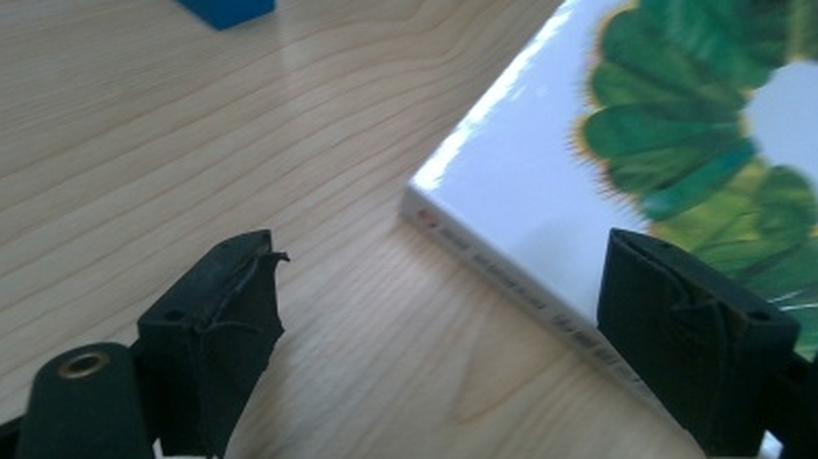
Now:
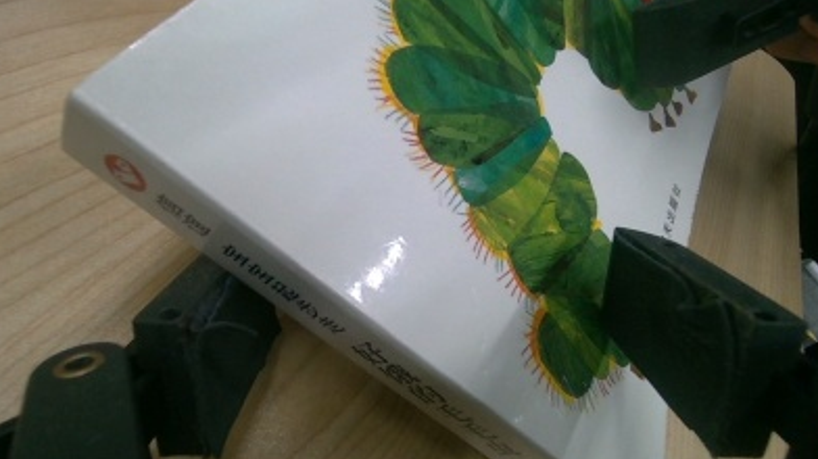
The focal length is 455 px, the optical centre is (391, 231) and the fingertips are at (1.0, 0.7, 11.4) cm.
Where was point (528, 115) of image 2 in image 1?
[726, 139]
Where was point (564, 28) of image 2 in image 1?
[787, 43]
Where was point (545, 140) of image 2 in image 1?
[749, 158]
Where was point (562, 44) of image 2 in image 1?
[783, 61]
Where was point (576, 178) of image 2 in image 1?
[792, 188]
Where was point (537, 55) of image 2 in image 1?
[747, 80]
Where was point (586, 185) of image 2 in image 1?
[806, 194]
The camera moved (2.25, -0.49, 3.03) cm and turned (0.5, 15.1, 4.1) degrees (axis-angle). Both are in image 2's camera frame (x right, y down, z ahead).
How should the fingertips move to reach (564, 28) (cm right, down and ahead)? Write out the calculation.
Match in image 1: (787, 43)
Lens distortion: small
Corrected for the turn = (787, 43) rotated by (-0.5, -15.1, -4.1) degrees = (600, 57)
Parallax in x = 600 - 564 = 36 px
Pixels from centre = 600 - 391 = 209 px
Depth = (focal length * move right - pixels from centre * move ahead) / parallax = (455 * 2.25 - 209 * 3.03) / 36 = (1023.75 - 633.27) / 36 = 390.48 / 36 = 10.8 cm
Right of the camera = (x - centre x) * depth / focal length = (564 - 391) * 10.8 / 455 = 4.1 cm
Down from the camera = (y - centre y) * depth / focal length = (28 - 231) * 10.8 / 455 = -4.8 cm
Offset = (right, down, depth) - fingertips = (4.1, -4.8, 10.8) - (1.0, 0.7, 11.4) = (3.1, -5.5, -0.6) cm
Between the fingers? no
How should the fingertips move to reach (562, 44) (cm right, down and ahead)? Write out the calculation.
Match in image 1: (783, 61)
Lens distortion: small
Corrected for the turn = (783, 61) rotated by (-0.5, -15.1, -4.1) degrees = (599, 72)
Parallax in x = 599 - 562 = 37 px
Pixels from centre = 599 - 391 = 208 px
Depth = (focal length * move right - pixels from centre * move ahead) / parallax = (455 * 2.25 - 208 * 3.03) / 37 = (1023.75 - 630.24) / 37 = 393.51 / 37 = 10.6 cm
Right of the camera = (x - centre x) * depth / focal length = (562 - 391) * 10.6 / 455 = 4.0 cm
Down from the camera = (y - centre y) * depth / focal length = (44 - 231) * 10.6 / 455 = -4.4 cm
Offset = (right, down, depth) - fingertips = (4.0, -4.4, 10.6) - (1.0, 0.7, 11.4) = (3.0, -5.1, -0.8) cm
Between the fingers? no
